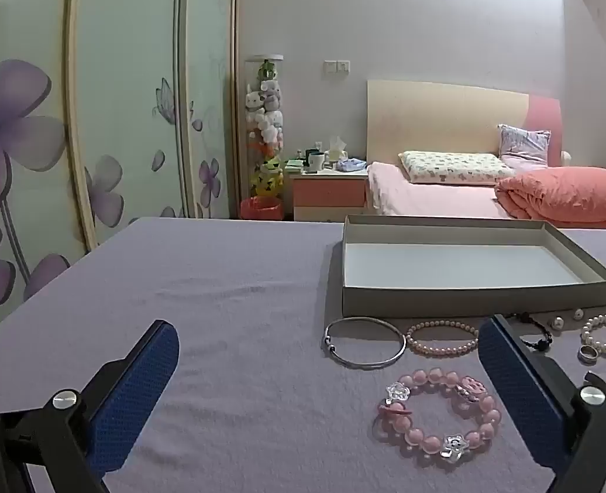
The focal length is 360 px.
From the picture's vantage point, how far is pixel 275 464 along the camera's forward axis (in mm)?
197

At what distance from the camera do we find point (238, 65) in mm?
2171

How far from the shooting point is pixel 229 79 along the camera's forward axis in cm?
214.5

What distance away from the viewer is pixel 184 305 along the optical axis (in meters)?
0.37

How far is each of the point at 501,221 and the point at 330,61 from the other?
6.702ft

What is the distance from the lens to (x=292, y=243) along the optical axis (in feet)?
1.70

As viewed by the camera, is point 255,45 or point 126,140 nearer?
point 126,140

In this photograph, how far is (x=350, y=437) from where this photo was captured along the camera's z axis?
0.22 meters

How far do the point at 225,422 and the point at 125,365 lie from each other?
176 millimetres

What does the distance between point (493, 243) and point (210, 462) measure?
47.4 cm

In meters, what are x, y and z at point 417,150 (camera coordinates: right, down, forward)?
(0.759, -0.629, 2.252)

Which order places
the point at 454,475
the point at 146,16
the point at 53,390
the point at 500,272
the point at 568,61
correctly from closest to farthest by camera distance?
the point at 454,475, the point at 53,390, the point at 500,272, the point at 146,16, the point at 568,61

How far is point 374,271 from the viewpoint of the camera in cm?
43.0

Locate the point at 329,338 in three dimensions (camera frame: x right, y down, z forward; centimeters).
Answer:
(2.2, 8.1, 31.1)

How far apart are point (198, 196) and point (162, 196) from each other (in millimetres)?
343

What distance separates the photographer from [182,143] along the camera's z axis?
5.155ft

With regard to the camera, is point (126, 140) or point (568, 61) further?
point (568, 61)

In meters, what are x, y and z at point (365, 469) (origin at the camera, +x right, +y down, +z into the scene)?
(0.036, 0.139, 0.192)

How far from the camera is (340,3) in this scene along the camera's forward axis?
78.31 inches

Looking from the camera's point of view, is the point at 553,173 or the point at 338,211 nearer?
the point at 553,173

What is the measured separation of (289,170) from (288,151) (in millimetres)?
336

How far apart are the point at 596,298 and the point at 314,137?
2.22m

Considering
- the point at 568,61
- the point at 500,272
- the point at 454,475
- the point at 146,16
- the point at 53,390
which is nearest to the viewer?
the point at 454,475
